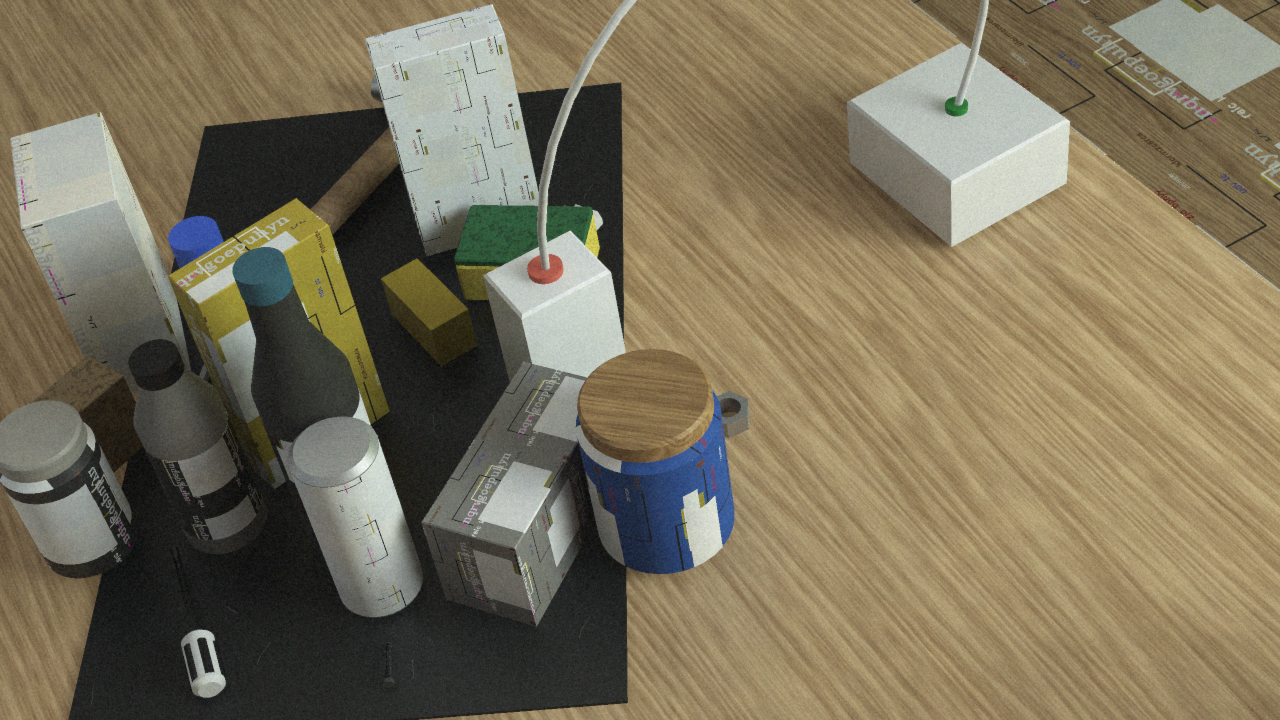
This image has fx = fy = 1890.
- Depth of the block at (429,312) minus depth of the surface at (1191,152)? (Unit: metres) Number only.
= -1.0
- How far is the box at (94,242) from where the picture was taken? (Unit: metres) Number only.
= 1.2
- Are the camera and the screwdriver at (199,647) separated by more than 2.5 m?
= no
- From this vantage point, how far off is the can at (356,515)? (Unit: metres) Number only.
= 1.1
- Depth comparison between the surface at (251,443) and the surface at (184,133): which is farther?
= surface at (184,133)
